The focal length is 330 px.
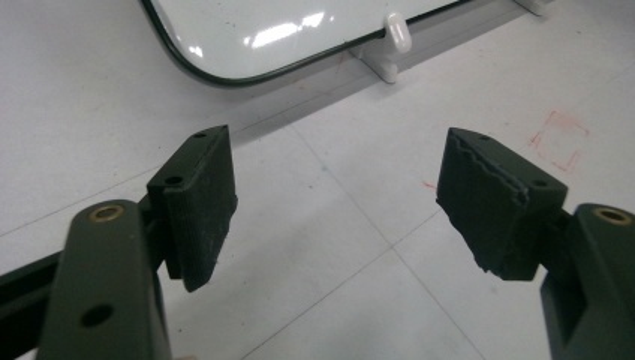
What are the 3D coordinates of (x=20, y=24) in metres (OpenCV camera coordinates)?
(-0.175, -0.091, 0.191)

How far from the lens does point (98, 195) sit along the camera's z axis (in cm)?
14.0

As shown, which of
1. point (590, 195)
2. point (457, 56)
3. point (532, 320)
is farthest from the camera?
point (457, 56)

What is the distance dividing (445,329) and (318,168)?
88 millimetres

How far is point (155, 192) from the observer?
7.4 cm

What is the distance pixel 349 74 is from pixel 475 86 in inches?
3.25

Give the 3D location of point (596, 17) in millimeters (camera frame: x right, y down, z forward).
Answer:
(238, -137, 274)

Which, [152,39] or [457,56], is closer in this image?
[152,39]

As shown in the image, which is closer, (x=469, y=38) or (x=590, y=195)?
(x=590, y=195)

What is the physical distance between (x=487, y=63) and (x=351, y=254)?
0.17 meters

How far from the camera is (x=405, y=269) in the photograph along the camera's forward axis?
0.14m

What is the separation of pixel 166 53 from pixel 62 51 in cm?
10.1

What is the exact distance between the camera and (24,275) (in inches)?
2.50

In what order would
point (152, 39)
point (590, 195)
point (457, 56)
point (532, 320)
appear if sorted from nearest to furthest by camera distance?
point (532, 320)
point (590, 195)
point (152, 39)
point (457, 56)

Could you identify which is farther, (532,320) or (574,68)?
(574,68)

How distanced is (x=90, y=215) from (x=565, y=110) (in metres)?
0.26

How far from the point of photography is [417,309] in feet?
0.43

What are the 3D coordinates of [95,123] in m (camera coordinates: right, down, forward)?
(-0.110, -0.028, 0.160)

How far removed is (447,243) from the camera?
14.8 cm

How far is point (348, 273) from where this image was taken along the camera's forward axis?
13.5 centimetres

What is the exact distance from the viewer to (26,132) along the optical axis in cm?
15.3

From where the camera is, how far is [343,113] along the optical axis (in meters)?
0.18

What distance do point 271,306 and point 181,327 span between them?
0.03 meters
